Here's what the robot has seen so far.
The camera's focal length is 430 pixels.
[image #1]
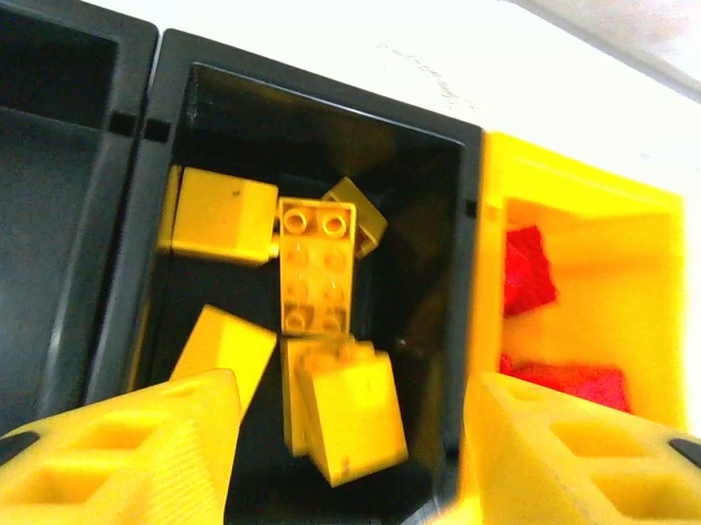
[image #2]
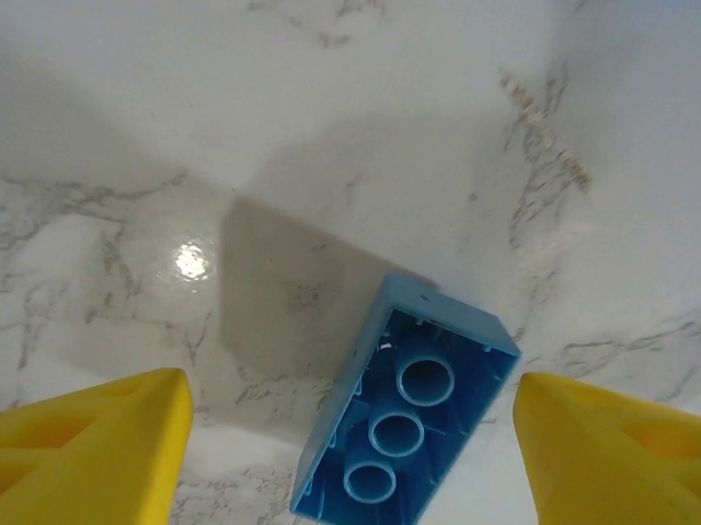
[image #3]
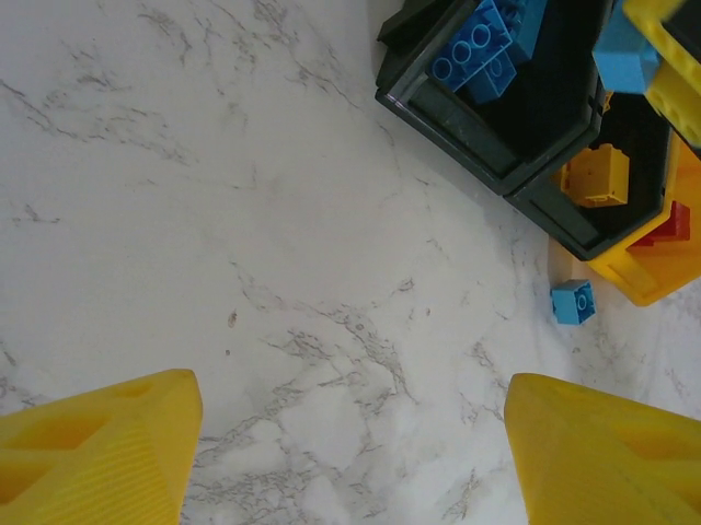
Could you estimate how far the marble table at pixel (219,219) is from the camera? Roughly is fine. approx. 21cm
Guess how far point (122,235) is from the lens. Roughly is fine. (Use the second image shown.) approx. 11cm
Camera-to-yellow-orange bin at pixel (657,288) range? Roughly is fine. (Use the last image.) approx. 41cm
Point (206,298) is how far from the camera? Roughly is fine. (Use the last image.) approx. 20cm
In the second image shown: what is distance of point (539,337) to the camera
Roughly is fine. approx. 12cm
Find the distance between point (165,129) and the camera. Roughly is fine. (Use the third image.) approx. 19cm
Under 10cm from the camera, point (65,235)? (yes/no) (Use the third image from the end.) no
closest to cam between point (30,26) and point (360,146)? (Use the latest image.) point (30,26)
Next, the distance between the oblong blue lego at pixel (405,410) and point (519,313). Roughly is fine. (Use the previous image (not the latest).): approx. 4cm
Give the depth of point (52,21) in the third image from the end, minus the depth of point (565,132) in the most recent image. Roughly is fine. -14cm
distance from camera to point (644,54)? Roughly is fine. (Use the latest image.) approx. 19cm
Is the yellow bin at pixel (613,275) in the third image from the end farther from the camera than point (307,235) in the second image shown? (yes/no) yes
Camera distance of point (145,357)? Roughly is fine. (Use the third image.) approx. 19cm
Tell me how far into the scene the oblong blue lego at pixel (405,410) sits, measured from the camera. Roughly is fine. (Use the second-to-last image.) approx. 10cm
